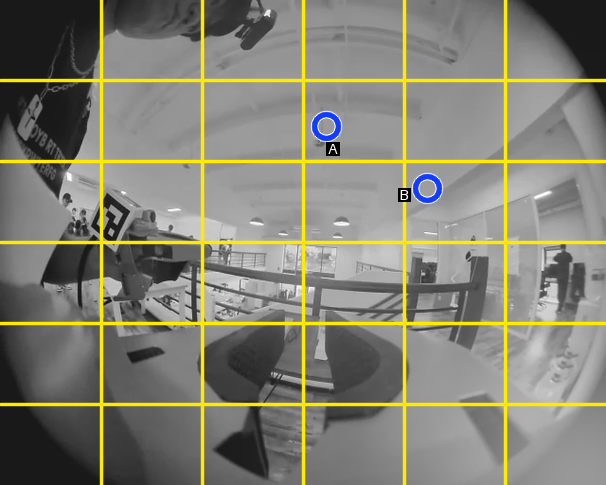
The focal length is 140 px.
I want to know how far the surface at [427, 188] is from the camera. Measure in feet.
5.9

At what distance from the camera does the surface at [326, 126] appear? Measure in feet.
8.3

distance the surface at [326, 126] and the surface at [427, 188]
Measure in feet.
7.6

